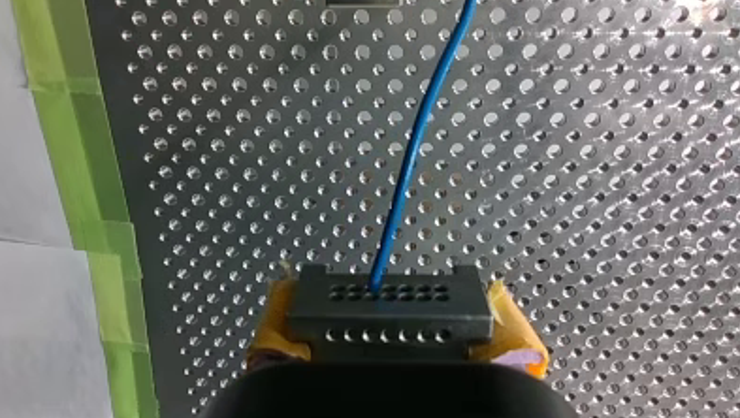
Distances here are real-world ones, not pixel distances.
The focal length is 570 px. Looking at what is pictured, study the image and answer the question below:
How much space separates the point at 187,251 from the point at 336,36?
191 millimetres

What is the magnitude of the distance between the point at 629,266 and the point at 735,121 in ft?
0.357

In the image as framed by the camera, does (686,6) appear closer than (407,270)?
Yes

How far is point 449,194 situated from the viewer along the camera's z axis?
1.229ft

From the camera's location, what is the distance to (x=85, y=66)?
0.375 meters

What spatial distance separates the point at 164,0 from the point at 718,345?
431 mm

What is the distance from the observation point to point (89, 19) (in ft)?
1.192

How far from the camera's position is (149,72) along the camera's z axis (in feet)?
1.217

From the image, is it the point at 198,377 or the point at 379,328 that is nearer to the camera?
the point at 379,328

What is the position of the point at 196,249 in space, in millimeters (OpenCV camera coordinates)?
(-126, 30, 416)

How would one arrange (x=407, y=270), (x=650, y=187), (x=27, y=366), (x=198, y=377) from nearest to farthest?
(x=650, y=187)
(x=407, y=270)
(x=198, y=377)
(x=27, y=366)

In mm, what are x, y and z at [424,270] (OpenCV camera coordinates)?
(39, 43, 399)

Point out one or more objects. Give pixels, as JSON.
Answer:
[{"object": "blue cable", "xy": [417, 136]}]

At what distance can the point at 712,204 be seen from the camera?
0.354 meters

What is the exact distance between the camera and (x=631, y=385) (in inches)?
16.22

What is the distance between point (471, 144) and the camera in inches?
14.16

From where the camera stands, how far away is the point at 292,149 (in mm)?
377
